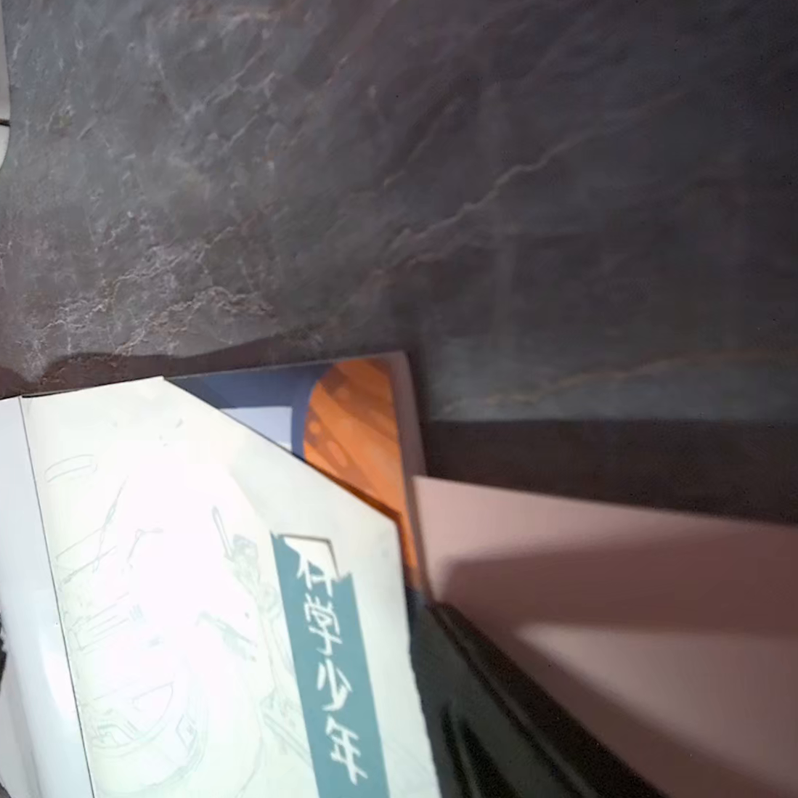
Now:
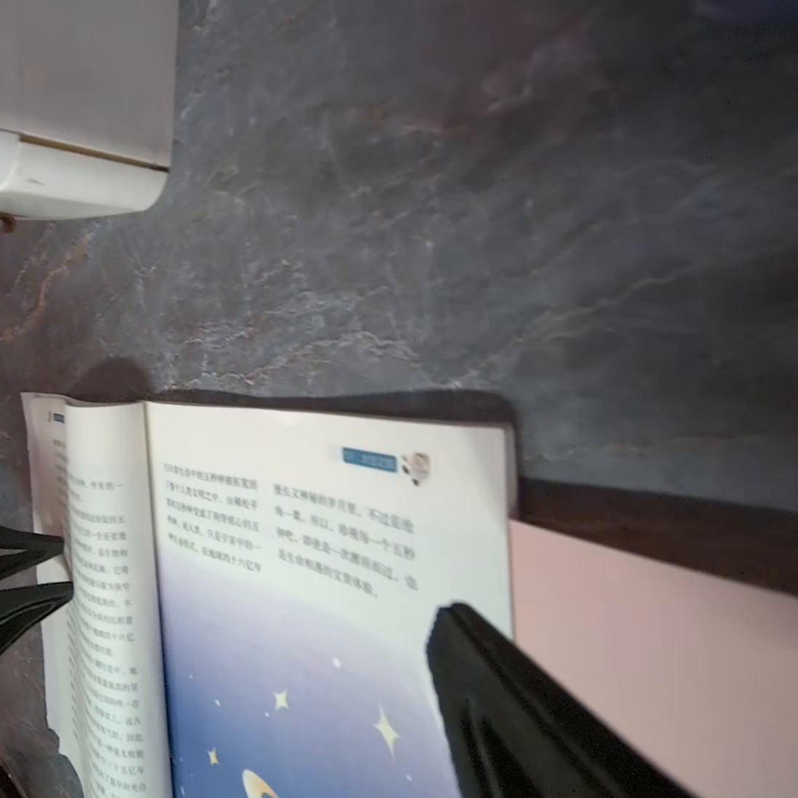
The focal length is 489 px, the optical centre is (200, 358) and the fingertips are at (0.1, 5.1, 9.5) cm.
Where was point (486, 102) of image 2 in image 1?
out of view
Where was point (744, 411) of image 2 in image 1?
[646, 329]
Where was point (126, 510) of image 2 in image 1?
[20, 519]
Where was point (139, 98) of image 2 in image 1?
out of view
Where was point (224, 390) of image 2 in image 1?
[90, 376]
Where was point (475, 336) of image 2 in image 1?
[331, 275]
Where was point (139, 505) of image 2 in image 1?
[31, 513]
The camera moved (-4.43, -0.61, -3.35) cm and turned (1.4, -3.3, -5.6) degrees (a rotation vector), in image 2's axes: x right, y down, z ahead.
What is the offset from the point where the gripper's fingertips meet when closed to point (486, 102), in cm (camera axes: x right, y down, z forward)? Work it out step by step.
In image 1: out of view, so can't triangulate
Depth ≈ 14.2 cm
Right of the camera ≈ 8.3 cm
Down from the camera ≈ -6.9 cm
Offset = (right, down, depth) - fingertips = (8.3, -6.9, 14.2) - (0.1, 5.1, 9.5) = (8.2, -12.0, 4.7) cm
Would the fingertips close on that exact spot? no
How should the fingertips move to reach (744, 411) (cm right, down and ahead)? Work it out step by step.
In image 1: (646, 329)
Lens distortion: small
Without the rotation = (646, 329) rotated by (-1.4, 3.3, 5.6) degrees = (701, 387)
Shift in x = 701 - 744 = -43 px
Pixels from centre = 701 - 200 = 501 px
Depth = (focal length × move right - pixels from centre × move ahead) / shift = (489 × (-4.43) - 501 × (-3.35)) / (-43) = (-2166.27 - (-1678.35)) / (-43) = -487.92 / (-43) = 11.3 cm
Right of the camera = (x - centre x) × depth / focal length = (744 - 200) × 11.3 / 489 = 12.6 cm
Down from the camera = (y - centre y) × depth / focal length = (411 - 358) × 11.3 / 489 = 1.2 cm
Offset = (right, down, depth) - fingertips = (12.6, 1.2, 11.3) - (0.1, 5.1, 9.5) = (12.5, -3.9, 1.8) cm
Would the fingertips close on that exact spot? no
